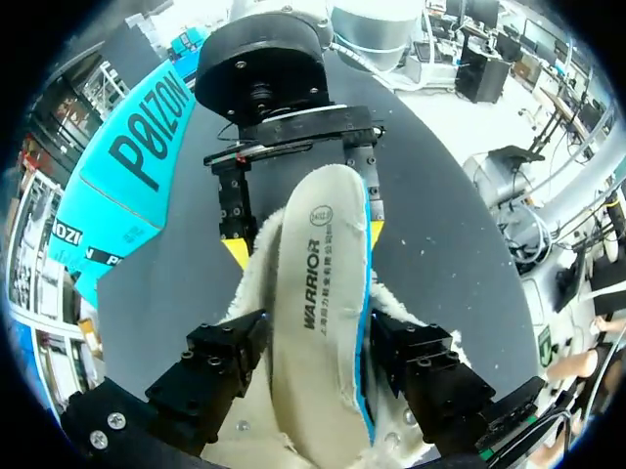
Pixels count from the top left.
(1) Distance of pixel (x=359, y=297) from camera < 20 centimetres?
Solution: yes
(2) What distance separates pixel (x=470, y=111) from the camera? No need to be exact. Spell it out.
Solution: one hundred seventeen centimetres
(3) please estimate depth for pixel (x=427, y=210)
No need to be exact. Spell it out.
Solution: seventeen centimetres
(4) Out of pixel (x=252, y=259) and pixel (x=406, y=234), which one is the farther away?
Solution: pixel (x=406, y=234)
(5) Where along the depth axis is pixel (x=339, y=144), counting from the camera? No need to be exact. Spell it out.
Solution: twenty-one centimetres
